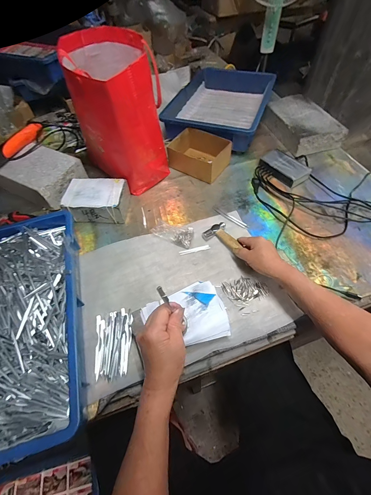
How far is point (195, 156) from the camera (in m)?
0.67
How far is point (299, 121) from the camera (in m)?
0.75
